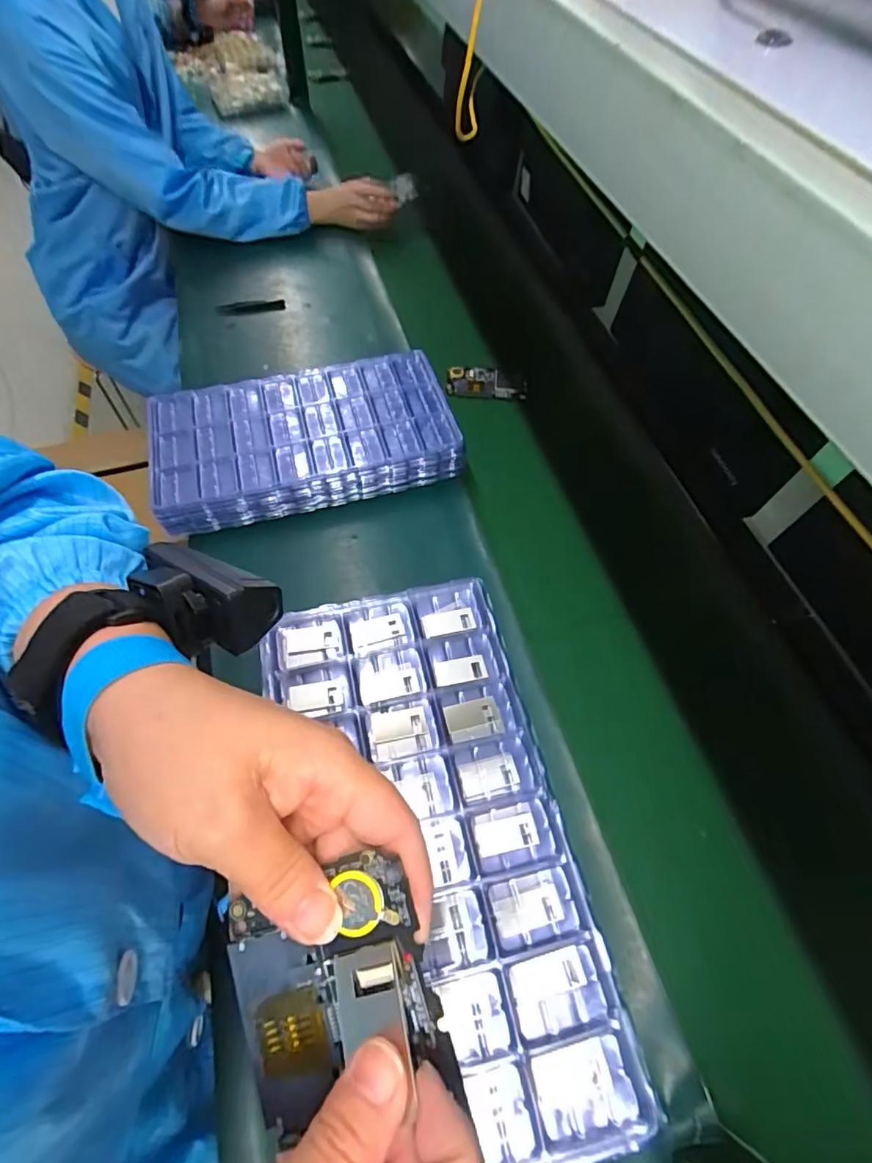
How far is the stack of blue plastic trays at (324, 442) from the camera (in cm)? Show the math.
Edge pixels: (149, 471), (455, 418)
Physical size: about 42.7 cm
Size in pixels = sqrt((455 - 149)^2 + (471 - 418)^2) = 311 px
Focal length: about 520 px
Depth = focal length * physical size / size in pixels = 520 * 42.7 / 311 = 71.4 cm
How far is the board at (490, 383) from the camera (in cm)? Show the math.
Edge pixels: (445, 381), (525, 386)
Physical size: about 12.5 cm
Size in pixels = sqrt((525 - 445)^2 + (386 - 381)^2) = 80 px
Depth = focal length * physical size / size in pixels = 520 * 12.5 / 80 = 81.2 cm
